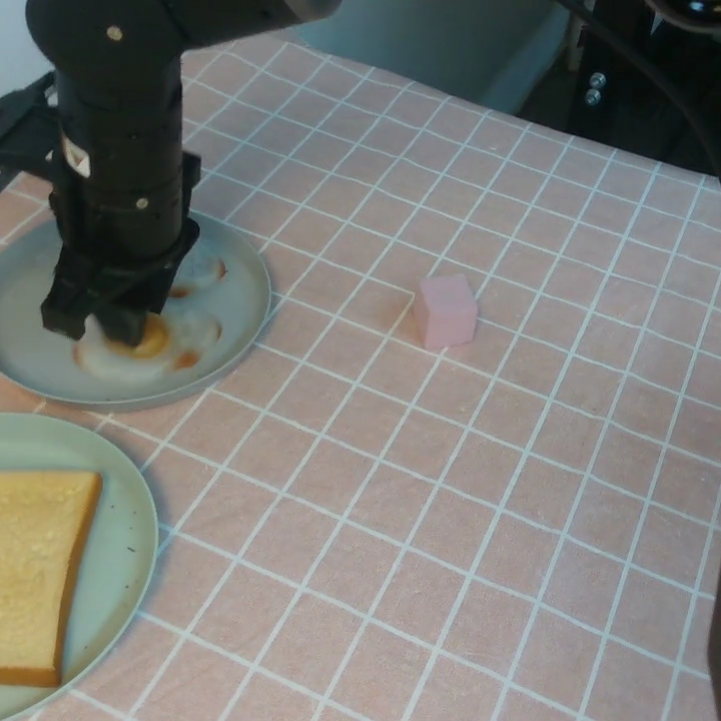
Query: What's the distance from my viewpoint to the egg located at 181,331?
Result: 25in.
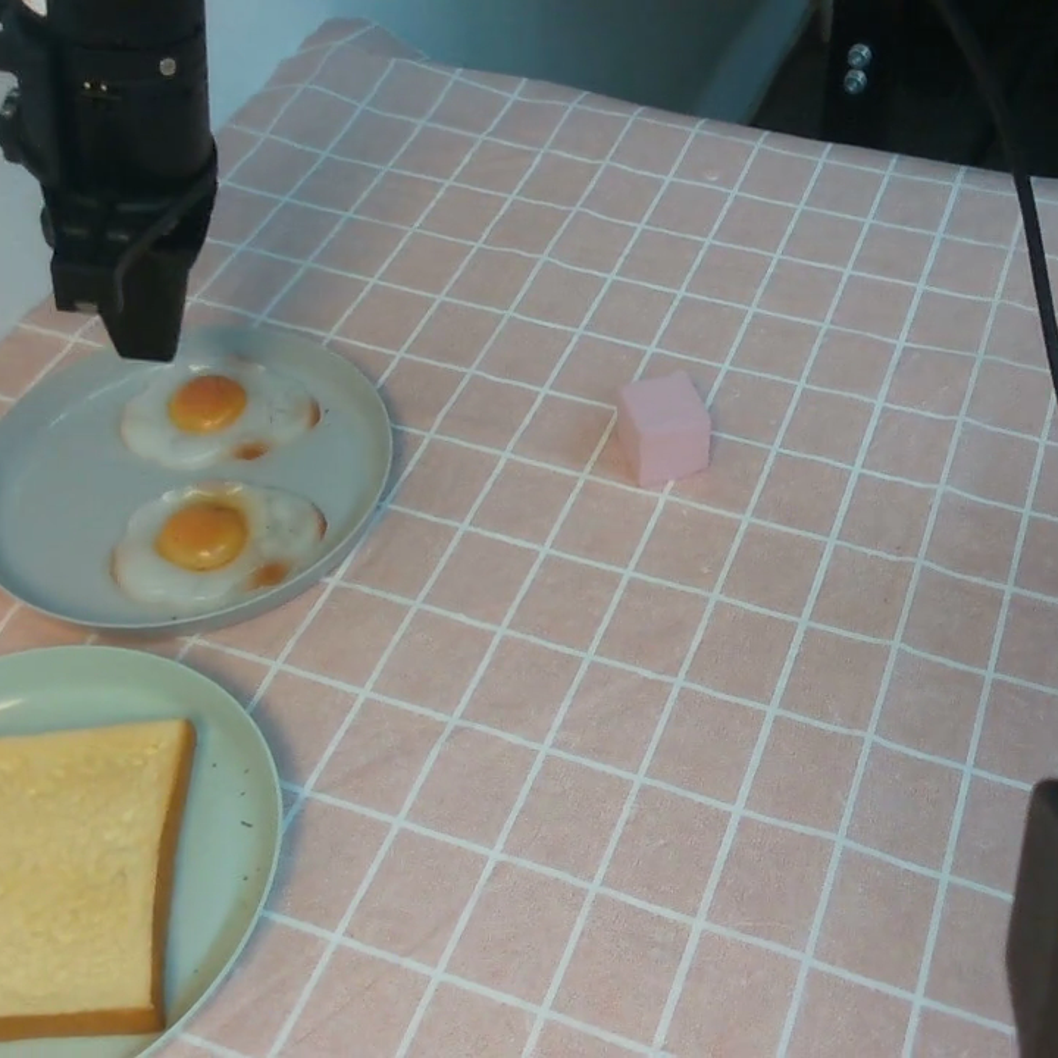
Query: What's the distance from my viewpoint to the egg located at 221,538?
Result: 24in.
